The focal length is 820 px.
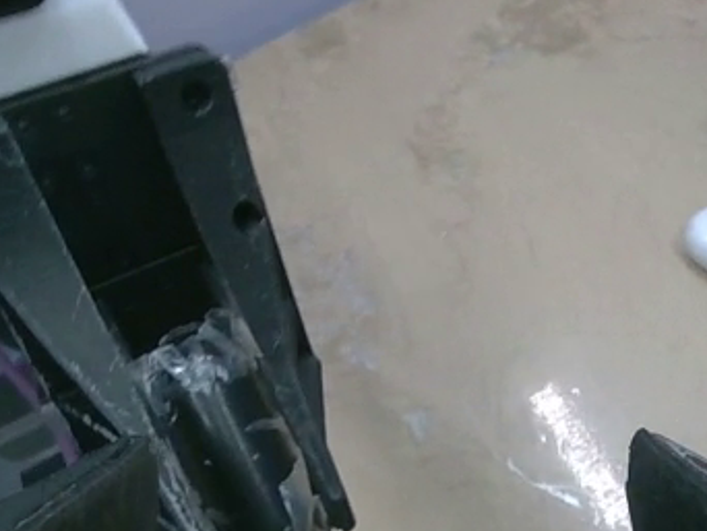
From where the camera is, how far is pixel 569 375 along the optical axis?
1.468ft

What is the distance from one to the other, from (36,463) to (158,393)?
37.7 cm

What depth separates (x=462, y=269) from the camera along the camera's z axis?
51.6 centimetres

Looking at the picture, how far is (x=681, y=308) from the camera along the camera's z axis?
45.1 centimetres

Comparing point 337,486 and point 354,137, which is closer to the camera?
point 337,486

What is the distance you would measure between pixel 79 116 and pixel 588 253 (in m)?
0.36

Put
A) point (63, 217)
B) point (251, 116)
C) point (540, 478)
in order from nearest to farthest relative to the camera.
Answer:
point (63, 217), point (540, 478), point (251, 116)

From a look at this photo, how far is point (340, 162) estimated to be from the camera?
0.61 metres

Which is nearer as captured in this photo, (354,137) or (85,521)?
(85,521)

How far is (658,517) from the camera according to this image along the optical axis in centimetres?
12.4

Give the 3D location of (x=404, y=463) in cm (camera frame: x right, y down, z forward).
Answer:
(2.8, 11.1, 44.6)

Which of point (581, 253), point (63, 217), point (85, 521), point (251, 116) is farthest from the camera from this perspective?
point (251, 116)

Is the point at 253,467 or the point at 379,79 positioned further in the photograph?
the point at 379,79

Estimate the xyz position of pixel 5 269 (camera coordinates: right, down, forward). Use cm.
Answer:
(-8.0, 0.1, 19.3)

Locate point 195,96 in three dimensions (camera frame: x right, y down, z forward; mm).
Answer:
(-39, -42, 210)

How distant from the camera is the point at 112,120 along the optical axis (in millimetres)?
212

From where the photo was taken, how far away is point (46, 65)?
0.706 feet

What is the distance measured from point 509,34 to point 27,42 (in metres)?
0.49

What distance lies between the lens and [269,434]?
0.566ft

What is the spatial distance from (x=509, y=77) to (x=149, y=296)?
1.457 feet

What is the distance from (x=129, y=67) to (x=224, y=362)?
8.2 centimetres

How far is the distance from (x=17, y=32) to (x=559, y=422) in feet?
1.07

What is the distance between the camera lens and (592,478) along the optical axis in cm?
40.7
